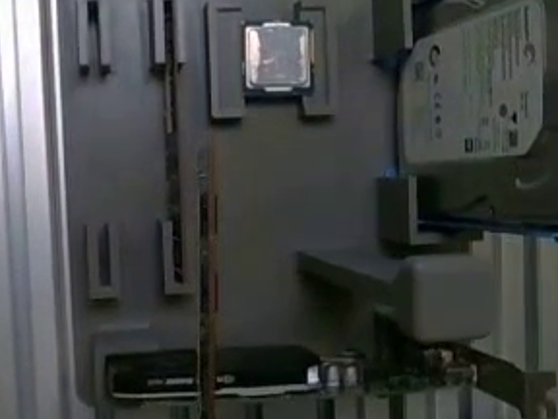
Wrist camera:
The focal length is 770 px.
How long would a straight line from pixel (x=245, y=332) to pixel (x=57, y=4) be (inches)? My estimate is 7.4 in.
Estimate how far pixel (x=309, y=235) lies from pixel (x=16, y=66) in the physical scene. In inches, please. 6.7 in or so.
depth from camera for pixel (x=481, y=26)
In inches, please. The camera is 13.1 in from pixel (x=481, y=26).
How far is pixel (x=533, y=12) from pixel (x=481, y=26) (inches)? It comes to 1.3 in.
From where this photo was taken, how far away is pixel (x=57, y=4) (inches)? It's roughly 14.3 in from the lens.
From where this photo was taken, how far away is pixel (x=309, y=235) (inches)? It's about 15.8 in away.
Depth to pixel (x=16, y=66), please. In inches, please. 14.4 in.
